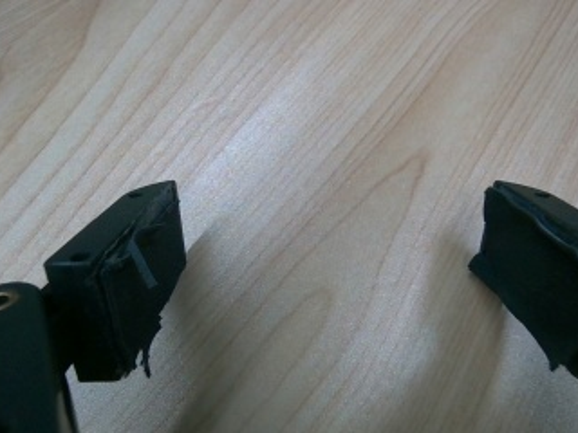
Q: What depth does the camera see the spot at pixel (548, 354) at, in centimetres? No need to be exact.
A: About 8 cm.
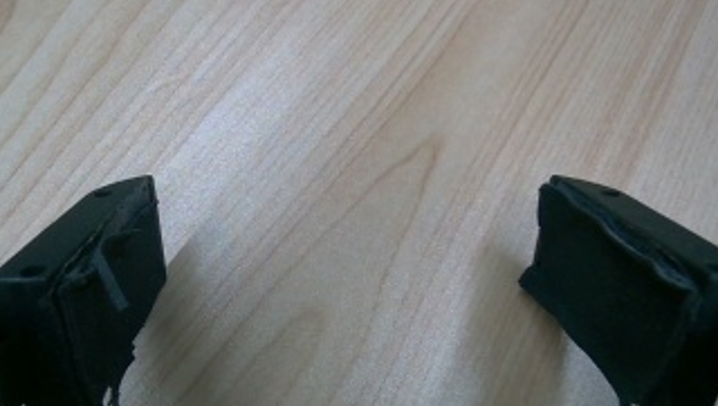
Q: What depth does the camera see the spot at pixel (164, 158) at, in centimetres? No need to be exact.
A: About 11 cm.
